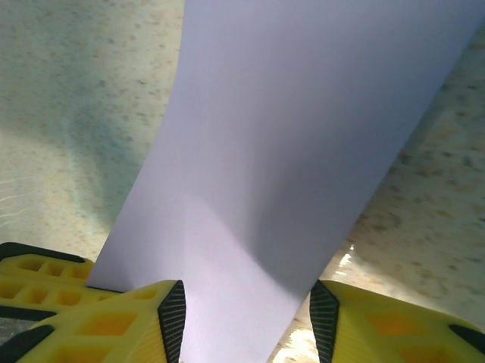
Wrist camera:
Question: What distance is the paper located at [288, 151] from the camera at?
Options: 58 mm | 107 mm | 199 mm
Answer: 107 mm

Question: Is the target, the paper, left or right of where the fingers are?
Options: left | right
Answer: right

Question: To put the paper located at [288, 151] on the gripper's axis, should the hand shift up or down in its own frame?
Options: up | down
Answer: up

